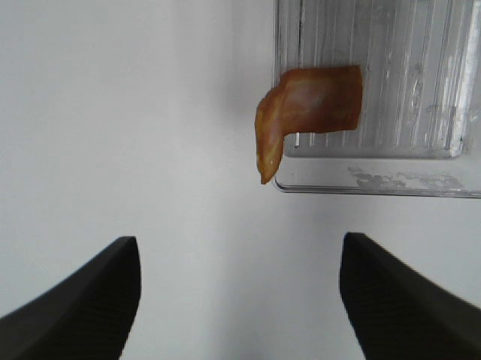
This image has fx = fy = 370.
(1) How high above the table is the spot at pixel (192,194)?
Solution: Its height is 0 centimeters.
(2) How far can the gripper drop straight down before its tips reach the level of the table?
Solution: The drop is 14 centimeters.
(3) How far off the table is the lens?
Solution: It's 25 centimeters up.
